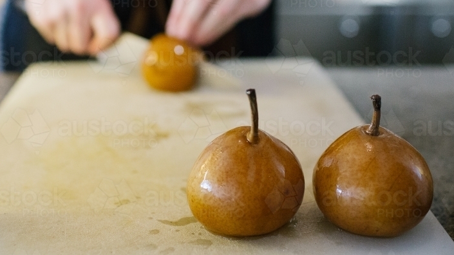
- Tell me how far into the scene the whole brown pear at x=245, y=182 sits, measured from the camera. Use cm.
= 52.5
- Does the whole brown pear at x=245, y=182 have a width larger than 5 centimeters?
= Yep
